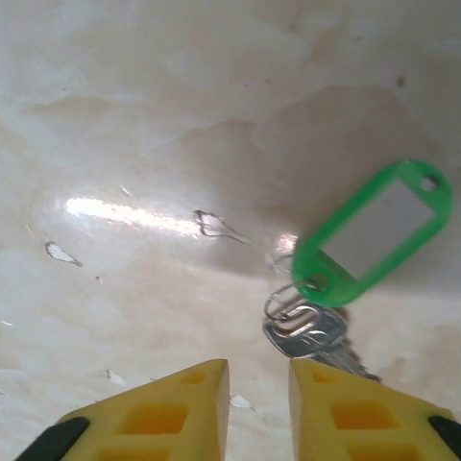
Would you be wrong to say the keys at (307,331) is in neither the centre nor the left of the picture? no
Pulling the green tag at (373,233) toward the side edge of the photo it's closest to: left or right? right
Suppose the gripper picks items starting from the bottom of the frame and working up. Which of the keys at (307,331) or the green tag at (373,233) does it pick second? the green tag
